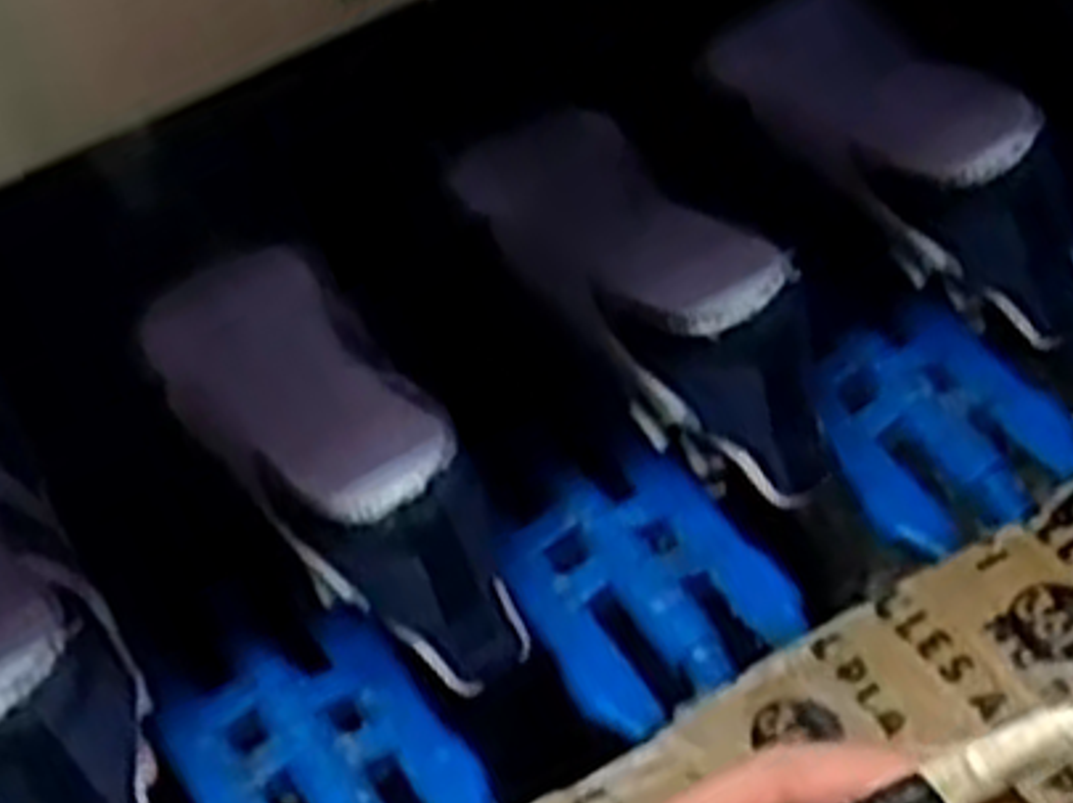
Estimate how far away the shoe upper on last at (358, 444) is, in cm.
69.1
